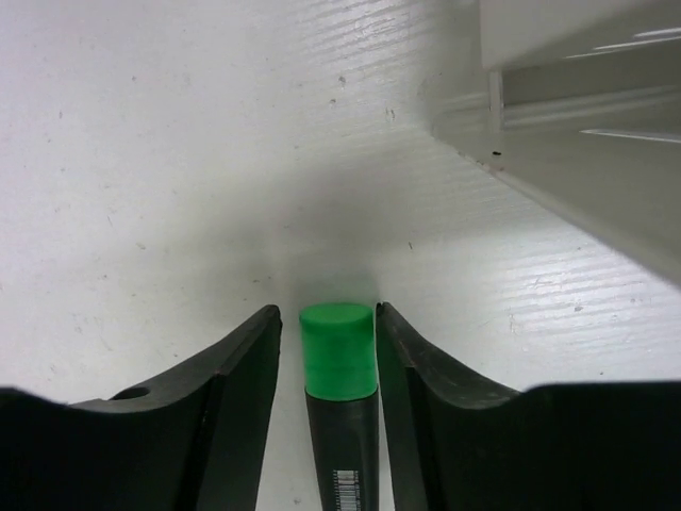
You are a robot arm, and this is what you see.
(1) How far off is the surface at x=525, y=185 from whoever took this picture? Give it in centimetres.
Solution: ~13.6cm
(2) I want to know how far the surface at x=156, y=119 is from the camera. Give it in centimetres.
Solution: ~14.3cm
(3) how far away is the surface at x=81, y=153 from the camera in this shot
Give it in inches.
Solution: ~5.9in
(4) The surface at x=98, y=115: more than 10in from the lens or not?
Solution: no
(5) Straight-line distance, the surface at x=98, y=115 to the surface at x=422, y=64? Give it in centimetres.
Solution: ~11.1cm
